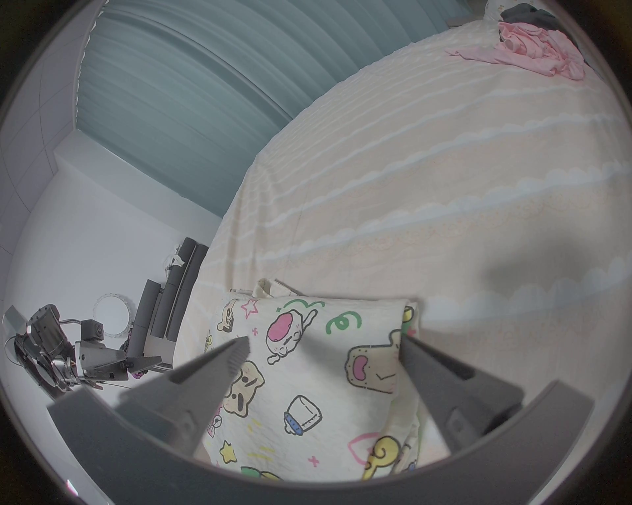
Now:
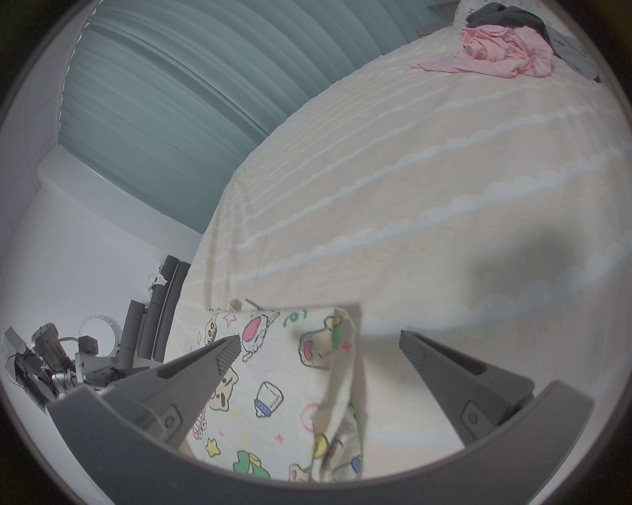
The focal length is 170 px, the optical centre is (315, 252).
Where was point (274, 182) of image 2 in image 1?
[305, 160]
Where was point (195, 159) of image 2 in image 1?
[217, 143]
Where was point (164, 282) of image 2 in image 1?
[181, 263]
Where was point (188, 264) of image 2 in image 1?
[206, 247]
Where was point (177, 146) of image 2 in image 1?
[199, 129]
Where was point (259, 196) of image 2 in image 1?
[288, 175]
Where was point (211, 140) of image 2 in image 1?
[233, 123]
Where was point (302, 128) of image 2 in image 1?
[334, 109]
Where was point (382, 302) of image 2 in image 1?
[455, 283]
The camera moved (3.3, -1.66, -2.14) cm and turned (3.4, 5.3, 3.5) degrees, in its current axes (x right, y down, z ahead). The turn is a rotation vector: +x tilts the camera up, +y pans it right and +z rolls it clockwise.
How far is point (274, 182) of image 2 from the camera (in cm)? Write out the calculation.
Match in image 1: (305, 160)
Lens distortion: too large to triangulate
Depth ≈ 40.2 cm
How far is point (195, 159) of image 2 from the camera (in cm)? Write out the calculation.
Match in image 1: (217, 143)
Lens distortion: too large to triangulate
Depth ≈ 121.0 cm
